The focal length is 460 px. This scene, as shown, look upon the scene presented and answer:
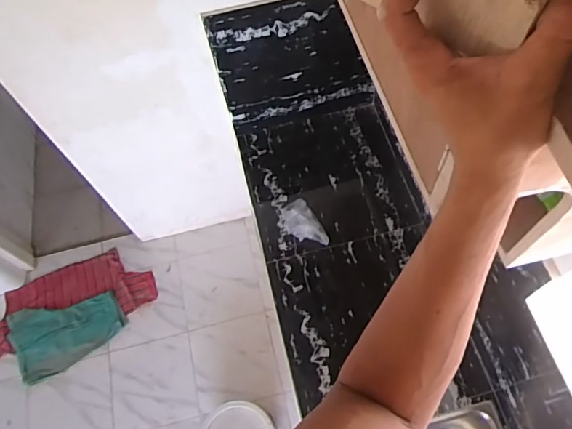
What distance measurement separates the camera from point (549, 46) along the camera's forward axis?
0.755ft

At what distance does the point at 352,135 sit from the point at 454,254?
1.818 meters

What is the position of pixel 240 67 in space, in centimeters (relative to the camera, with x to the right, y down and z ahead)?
(-17.6, -56.6, 178.8)

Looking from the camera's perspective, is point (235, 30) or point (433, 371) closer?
point (433, 371)

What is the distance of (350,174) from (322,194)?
0.523ft

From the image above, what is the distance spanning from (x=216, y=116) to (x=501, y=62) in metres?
2.102

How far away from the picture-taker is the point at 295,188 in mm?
2034

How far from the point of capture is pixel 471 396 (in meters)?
1.548

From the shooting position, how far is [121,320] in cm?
271.8

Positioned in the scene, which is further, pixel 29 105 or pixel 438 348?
pixel 29 105

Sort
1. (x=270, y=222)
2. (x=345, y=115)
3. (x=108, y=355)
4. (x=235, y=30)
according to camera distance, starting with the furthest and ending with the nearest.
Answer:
(x=108, y=355) → (x=345, y=115) → (x=270, y=222) → (x=235, y=30)

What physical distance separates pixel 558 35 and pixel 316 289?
1584 mm

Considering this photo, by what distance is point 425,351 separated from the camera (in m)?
0.359

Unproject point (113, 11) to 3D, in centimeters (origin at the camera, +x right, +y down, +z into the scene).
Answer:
(-61.3, -71.9, 165.5)

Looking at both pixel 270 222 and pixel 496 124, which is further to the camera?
pixel 270 222

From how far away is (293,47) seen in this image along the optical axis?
1776 mm

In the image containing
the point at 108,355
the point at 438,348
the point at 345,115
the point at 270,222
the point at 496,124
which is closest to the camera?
the point at 496,124

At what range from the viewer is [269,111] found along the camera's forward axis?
6.796 ft

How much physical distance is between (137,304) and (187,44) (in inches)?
62.74

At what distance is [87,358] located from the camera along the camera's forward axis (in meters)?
2.546

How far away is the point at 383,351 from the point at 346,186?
1657 mm

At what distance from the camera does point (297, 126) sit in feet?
7.164

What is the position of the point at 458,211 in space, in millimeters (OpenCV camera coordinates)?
(116, -2, 307)
